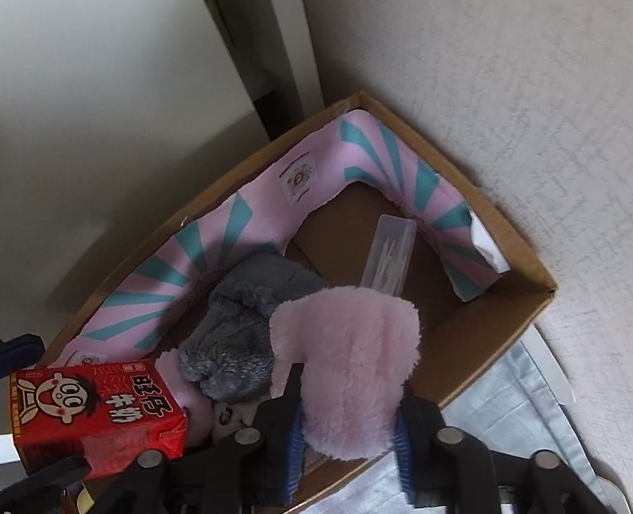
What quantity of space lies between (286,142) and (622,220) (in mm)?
182

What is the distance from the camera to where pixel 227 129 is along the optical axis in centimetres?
20.5

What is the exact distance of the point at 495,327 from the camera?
0.504ft

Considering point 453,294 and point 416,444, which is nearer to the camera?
point 416,444

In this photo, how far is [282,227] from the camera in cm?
22.9

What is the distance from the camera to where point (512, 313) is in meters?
0.150

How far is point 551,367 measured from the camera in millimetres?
188

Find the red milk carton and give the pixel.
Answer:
(96,417)

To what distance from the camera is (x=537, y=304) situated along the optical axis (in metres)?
0.139

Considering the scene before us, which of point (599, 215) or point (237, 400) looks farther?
point (237, 400)

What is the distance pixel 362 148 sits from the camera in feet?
0.707

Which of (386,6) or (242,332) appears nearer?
(386,6)

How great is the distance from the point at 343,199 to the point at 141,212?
15.6 cm

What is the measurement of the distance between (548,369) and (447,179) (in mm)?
164

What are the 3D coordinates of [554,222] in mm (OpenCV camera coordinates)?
(117, -20, 131)

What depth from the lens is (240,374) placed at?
0.172 m

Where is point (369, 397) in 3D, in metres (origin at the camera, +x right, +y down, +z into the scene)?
(0.016, 0.043, 0.094)

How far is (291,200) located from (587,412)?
0.914 feet
